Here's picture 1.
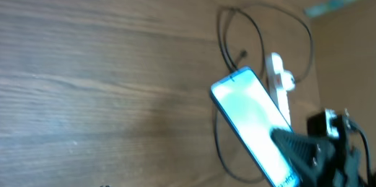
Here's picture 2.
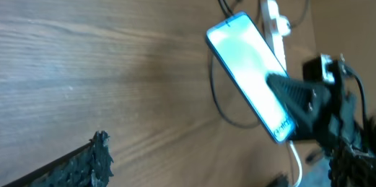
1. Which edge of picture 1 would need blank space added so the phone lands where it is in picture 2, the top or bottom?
bottom
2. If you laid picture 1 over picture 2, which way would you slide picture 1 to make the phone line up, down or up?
up
